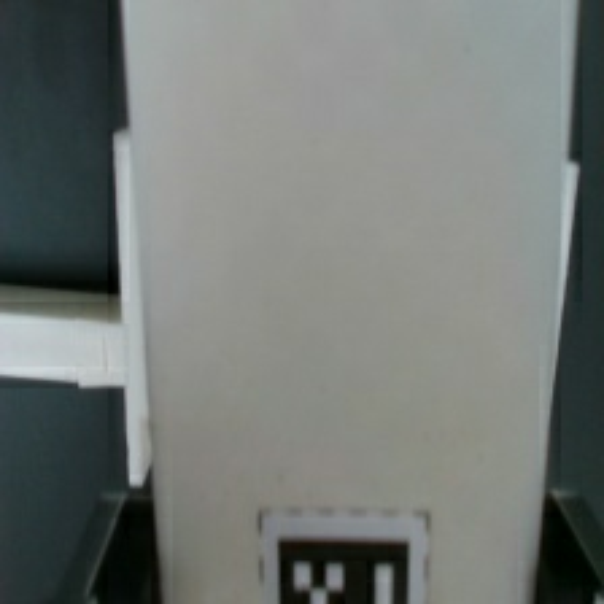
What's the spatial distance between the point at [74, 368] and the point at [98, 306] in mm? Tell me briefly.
About 23 millimeters apart.

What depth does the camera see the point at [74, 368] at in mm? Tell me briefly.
226 millimeters, roughly.

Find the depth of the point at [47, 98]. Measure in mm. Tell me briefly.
Approximately 236 millimeters.

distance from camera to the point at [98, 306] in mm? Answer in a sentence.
It's roughly 239 millimeters from the lens.

